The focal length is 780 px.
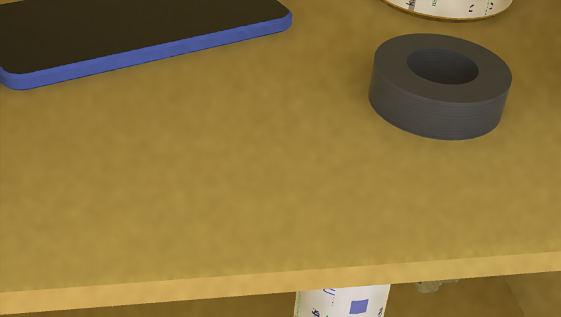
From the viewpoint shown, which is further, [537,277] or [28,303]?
[537,277]

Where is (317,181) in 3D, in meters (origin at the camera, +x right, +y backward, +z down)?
(0.014, -0.301, 0.009)

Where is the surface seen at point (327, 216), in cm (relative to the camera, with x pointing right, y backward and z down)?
(1.7, -28.5, 2.1)

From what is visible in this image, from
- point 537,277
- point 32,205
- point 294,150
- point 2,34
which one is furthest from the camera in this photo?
point 537,277

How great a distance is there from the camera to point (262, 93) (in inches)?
13.78

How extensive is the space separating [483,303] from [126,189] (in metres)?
0.434

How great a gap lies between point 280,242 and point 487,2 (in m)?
0.213

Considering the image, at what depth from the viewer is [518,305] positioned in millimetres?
645

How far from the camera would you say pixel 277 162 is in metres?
0.309

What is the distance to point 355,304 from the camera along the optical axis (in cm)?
51.2

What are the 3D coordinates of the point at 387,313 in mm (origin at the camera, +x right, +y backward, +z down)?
(86, -627, 125)

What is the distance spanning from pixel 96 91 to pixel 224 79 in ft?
0.190

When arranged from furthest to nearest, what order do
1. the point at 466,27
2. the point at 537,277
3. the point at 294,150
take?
the point at 537,277 > the point at 466,27 > the point at 294,150

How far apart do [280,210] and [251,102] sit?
2.88 inches

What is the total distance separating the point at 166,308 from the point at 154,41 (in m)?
0.306

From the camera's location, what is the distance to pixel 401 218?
11.32 inches

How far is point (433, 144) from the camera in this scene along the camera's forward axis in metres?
0.327

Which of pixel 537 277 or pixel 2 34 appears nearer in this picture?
pixel 2 34

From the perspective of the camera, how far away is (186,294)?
0.259m

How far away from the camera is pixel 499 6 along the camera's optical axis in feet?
1.389

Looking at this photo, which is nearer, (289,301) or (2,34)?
(2,34)

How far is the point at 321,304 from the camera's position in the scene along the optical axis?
1.703 ft

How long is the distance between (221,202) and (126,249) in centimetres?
4.1
